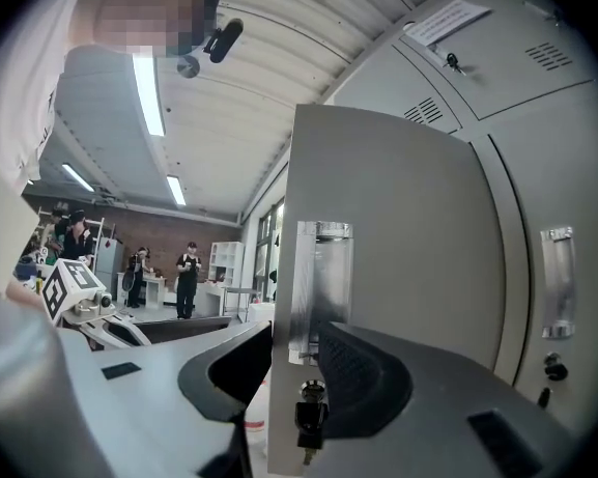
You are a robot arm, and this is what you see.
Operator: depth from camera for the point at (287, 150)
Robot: around 1.87 m
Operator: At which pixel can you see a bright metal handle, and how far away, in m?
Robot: (318, 281), 0.11 m
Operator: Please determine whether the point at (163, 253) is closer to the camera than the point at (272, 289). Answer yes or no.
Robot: no
